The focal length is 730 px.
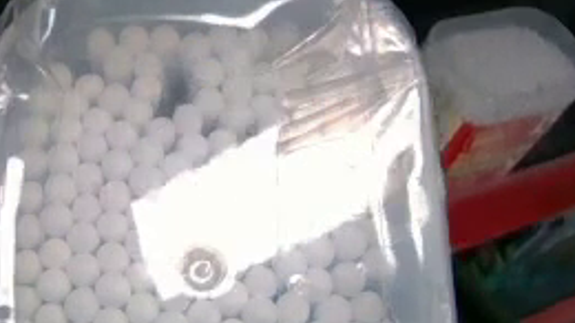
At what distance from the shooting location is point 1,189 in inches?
3.86

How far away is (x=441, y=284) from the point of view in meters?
0.105

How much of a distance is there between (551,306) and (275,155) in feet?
3.259

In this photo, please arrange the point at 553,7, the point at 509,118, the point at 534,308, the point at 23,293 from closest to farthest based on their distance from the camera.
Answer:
1. the point at 23,293
2. the point at 509,118
3. the point at 553,7
4. the point at 534,308

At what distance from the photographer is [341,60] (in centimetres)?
11.5

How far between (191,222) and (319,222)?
0.71 inches

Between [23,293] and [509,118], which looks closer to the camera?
[23,293]

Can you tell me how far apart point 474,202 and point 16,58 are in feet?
1.317

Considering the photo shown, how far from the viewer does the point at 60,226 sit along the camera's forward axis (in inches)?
3.84

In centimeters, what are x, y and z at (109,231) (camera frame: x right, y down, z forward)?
(-2.5, 1.0, 9.9)

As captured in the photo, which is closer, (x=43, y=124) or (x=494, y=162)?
(x=43, y=124)

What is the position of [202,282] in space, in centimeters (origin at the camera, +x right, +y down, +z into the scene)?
(-1.2, 1.6, 9.9)

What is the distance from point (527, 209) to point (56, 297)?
0.463 meters

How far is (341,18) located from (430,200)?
0.101 feet

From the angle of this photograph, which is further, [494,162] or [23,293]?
[494,162]

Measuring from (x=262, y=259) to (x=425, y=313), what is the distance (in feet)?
0.075

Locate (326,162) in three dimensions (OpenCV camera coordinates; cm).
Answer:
(0.5, 0.0, 10.9)

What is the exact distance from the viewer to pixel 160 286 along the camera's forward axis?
98 millimetres

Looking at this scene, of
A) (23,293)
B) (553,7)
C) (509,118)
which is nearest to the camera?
(23,293)

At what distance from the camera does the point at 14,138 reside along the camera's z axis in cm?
10.1

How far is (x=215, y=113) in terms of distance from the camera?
0.109m

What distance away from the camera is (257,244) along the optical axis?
0.337ft

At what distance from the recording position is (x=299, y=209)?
10.6 cm
